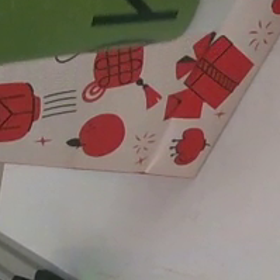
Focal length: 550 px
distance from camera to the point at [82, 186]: 25.1 in
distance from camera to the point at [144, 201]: 21.2 in
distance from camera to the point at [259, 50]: 16.4 in
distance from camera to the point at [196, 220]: 18.6 in
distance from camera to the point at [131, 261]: 21.4 in
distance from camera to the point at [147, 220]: 20.9 in
